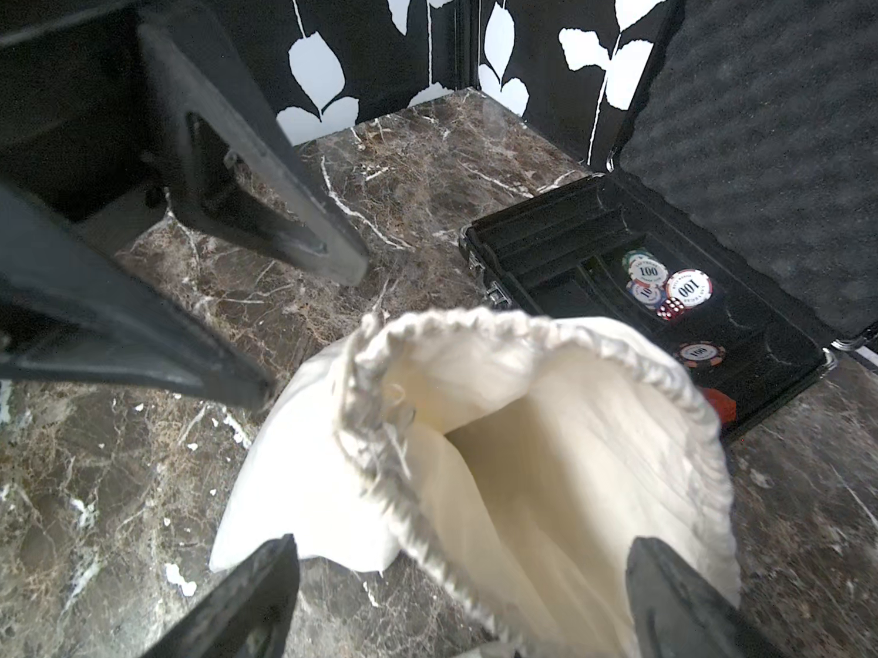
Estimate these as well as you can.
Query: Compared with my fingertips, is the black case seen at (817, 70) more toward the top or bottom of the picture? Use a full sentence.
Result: The black case seen at (817, 70) is closer to the top edge than the fingertips.
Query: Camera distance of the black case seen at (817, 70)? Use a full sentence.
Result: From the viewpoint of this photo, the black case seen at (817, 70) is 300 millimeters away.
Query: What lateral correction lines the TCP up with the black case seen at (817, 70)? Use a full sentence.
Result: For the fingers to line up with the black case seen at (817, 70), the hand should shift 271 millimeters right.
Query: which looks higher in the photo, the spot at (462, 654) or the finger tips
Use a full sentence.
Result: In the photo, the finger tips appear higher than the spot at (462, 654).
